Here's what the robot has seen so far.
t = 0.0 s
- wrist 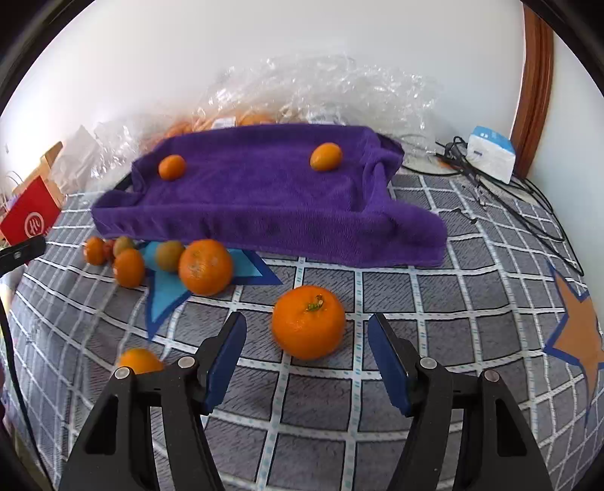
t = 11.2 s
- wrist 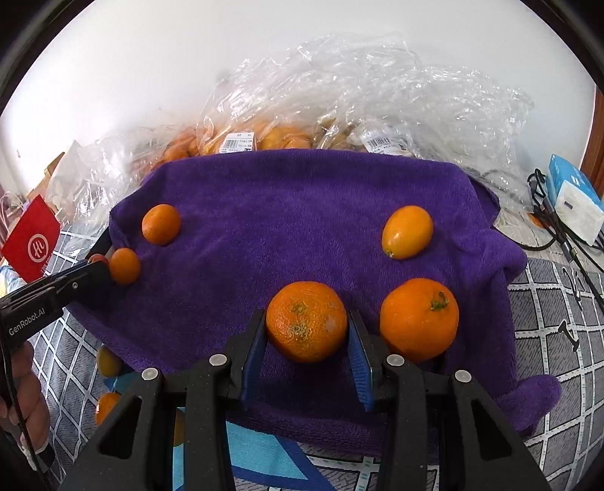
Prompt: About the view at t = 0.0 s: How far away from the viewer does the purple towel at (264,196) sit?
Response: around 22.4 cm

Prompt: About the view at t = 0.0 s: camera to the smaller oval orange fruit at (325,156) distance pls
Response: around 23.9 cm

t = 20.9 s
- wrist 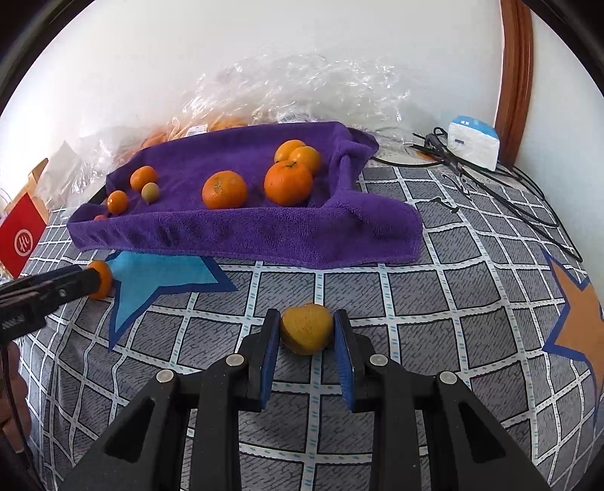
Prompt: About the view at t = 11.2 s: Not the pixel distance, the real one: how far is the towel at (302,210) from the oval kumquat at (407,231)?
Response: around 8.9 cm

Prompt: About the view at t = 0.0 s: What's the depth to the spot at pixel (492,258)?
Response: around 15.5 cm

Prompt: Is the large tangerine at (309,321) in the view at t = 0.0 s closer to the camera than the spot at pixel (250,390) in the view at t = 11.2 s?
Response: no

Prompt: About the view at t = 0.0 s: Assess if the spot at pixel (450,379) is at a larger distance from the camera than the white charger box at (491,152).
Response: no

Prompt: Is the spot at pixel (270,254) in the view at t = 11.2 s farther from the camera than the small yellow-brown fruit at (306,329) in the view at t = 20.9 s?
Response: yes

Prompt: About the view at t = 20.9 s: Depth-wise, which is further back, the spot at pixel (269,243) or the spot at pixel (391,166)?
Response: the spot at pixel (391,166)

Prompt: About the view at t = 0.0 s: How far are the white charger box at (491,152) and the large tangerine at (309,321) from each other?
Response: around 38.0 cm

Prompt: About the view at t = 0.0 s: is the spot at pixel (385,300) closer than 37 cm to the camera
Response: yes

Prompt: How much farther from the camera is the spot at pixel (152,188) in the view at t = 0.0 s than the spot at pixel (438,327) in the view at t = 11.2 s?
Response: 17.0 cm

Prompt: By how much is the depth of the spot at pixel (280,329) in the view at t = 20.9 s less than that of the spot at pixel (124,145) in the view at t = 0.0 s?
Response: 19.9 cm

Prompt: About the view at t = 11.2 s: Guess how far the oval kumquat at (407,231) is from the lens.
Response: around 13.6 cm

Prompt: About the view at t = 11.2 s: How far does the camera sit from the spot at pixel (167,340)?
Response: around 12.7 cm

